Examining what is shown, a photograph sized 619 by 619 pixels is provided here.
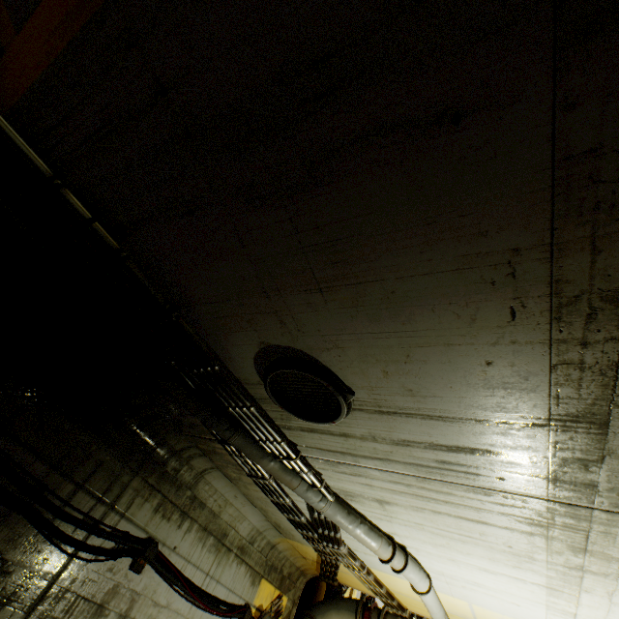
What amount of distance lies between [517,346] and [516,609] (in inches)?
197

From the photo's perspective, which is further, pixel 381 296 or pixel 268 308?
pixel 268 308

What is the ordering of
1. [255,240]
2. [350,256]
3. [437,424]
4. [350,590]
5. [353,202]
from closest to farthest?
1. [353,202]
2. [350,256]
3. [255,240]
4. [437,424]
5. [350,590]

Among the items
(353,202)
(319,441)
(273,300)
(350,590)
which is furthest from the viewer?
(350,590)

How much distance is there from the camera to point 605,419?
1.83 meters

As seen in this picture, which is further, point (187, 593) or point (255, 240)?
point (187, 593)

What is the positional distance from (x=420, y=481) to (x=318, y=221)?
278cm

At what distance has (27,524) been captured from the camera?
3449mm

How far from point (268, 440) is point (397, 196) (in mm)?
2911

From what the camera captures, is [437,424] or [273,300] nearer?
[273,300]

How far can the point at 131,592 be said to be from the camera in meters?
4.30

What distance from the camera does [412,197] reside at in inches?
57.4

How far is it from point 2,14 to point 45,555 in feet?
16.4

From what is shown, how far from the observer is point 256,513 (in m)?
6.11

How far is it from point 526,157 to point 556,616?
5723 mm

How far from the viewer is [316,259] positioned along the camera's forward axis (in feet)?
6.15

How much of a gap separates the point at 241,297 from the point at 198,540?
17.0 feet

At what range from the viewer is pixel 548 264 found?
142 cm

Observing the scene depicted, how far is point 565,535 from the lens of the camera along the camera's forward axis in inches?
107

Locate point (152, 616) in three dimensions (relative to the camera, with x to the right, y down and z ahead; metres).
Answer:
(-2.30, 4.48, 4.52)

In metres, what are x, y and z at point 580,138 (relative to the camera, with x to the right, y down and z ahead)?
(0.98, -0.62, 1.12)

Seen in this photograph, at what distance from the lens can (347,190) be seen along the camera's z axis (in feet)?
5.07

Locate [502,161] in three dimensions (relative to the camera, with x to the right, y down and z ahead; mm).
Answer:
(777, -598, 1247)
